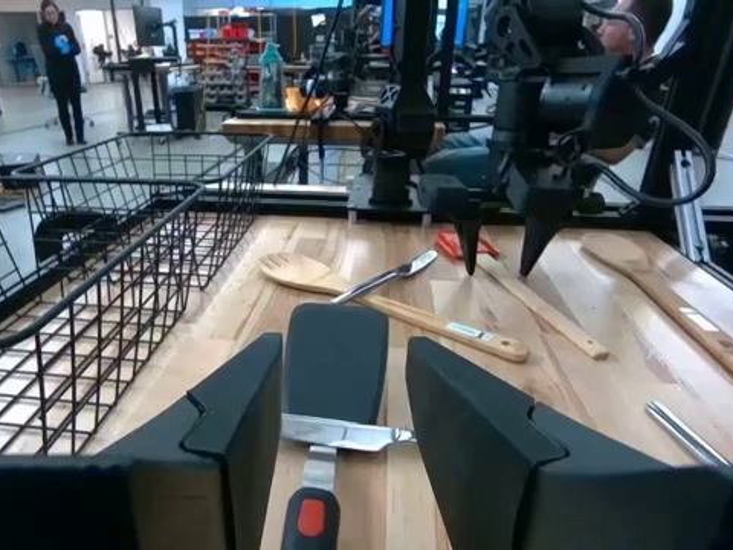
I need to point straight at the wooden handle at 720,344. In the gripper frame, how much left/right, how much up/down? 312 mm to the right / 123 mm down
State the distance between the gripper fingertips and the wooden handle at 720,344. 417 mm
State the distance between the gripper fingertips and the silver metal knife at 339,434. 196 mm
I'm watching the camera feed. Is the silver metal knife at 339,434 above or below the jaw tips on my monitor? below
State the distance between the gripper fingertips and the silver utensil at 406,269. 395 mm
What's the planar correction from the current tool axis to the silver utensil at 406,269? 87 mm to the right / 104 mm down
